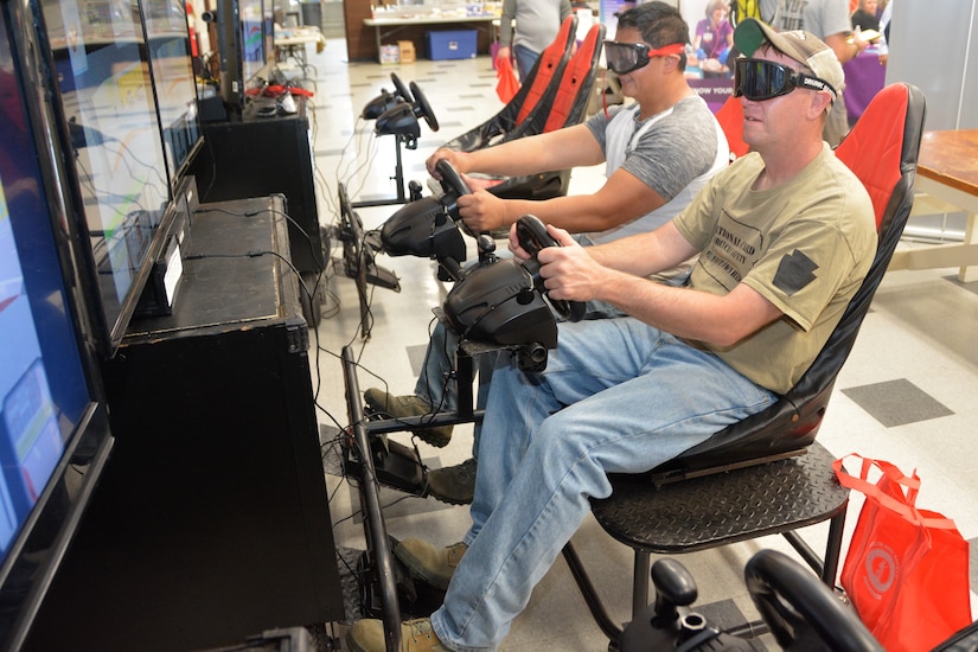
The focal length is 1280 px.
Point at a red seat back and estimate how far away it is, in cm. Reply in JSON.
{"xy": [877, 147], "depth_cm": 273.4}
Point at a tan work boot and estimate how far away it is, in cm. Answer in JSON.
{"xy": [408, 409], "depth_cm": 327.4}
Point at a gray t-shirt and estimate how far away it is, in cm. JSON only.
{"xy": [663, 155], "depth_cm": 326.1}
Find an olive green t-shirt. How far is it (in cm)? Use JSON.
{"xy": [784, 256], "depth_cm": 258.5}
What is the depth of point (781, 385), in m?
2.676
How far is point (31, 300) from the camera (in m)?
1.980
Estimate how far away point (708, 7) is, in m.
6.065
